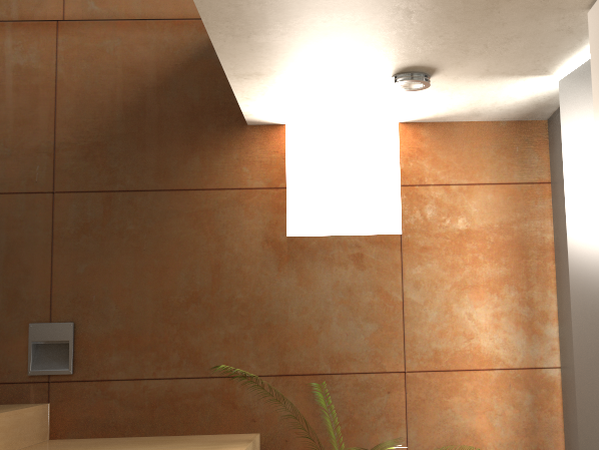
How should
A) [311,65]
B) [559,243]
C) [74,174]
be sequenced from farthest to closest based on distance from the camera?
[74,174]
[559,243]
[311,65]

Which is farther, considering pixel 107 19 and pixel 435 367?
pixel 107 19

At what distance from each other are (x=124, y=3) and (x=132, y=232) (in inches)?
50.6

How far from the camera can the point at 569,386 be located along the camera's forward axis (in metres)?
4.31

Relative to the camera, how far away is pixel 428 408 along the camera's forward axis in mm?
4505

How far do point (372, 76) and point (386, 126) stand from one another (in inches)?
36.3

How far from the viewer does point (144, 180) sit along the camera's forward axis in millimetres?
4739

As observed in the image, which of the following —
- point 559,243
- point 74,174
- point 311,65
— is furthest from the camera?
point 74,174

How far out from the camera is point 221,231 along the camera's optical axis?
4682 millimetres

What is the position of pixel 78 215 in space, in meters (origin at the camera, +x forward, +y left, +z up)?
(4.73, 1.14, 0.05)

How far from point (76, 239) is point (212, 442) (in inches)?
51.7

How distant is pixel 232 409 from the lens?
4557 mm

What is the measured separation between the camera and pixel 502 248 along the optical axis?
4596 millimetres

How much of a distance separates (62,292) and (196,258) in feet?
2.30

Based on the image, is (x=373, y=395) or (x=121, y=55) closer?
(x=373, y=395)

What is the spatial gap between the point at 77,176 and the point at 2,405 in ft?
3.95

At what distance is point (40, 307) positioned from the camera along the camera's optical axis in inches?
184

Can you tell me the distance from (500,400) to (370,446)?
71 cm

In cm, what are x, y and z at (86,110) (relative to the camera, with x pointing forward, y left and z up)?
(480, 112, 60)

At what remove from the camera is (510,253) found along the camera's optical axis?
4.59 m

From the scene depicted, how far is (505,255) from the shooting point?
15.1 ft

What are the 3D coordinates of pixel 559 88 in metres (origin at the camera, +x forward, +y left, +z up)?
(3.86, -1.15, 0.61)
